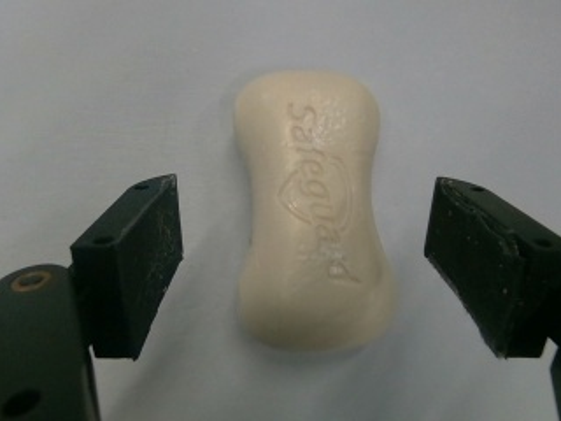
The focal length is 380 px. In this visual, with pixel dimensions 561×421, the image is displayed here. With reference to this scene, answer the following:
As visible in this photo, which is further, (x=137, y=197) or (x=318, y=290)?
(x=318, y=290)

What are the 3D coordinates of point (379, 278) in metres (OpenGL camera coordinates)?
(0.030, -0.021, -0.117)

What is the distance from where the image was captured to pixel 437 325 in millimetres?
146

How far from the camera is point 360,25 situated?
0.165 meters

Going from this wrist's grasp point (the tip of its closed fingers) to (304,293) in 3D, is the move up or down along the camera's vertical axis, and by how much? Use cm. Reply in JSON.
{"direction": "down", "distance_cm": 2.9}

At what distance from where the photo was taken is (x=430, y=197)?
0.156m

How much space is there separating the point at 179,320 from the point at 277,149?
0.069 metres

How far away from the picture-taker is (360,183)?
0.121 m

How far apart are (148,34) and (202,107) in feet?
0.125

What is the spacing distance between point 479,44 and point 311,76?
0.318 ft

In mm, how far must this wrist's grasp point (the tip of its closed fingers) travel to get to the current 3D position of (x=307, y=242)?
16

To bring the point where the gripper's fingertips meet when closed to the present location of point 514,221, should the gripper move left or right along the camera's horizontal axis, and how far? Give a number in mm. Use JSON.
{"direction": "right", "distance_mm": 45}

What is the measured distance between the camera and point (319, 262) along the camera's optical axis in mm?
113

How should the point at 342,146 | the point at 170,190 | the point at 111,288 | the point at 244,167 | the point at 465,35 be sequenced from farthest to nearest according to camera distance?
the point at 465,35 > the point at 244,167 > the point at 342,146 > the point at 170,190 > the point at 111,288

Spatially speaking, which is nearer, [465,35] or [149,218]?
[149,218]

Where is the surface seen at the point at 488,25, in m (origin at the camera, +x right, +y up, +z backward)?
(0.096, 0.086, -0.175)

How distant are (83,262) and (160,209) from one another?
0.025 meters

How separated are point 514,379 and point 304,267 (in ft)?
0.334

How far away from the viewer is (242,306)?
0.394 feet

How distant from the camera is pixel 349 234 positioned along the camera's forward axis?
115 mm

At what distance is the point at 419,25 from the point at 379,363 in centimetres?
14.5

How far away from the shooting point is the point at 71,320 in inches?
2.42

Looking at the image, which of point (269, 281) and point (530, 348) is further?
point (269, 281)

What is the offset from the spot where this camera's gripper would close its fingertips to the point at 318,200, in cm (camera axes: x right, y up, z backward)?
(0.7, -0.2, -0.9)

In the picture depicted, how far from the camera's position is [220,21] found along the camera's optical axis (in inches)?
6.20

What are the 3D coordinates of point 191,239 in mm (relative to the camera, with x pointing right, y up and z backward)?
(-33, -11, -140)

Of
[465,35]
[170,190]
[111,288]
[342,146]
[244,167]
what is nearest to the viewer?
[111,288]
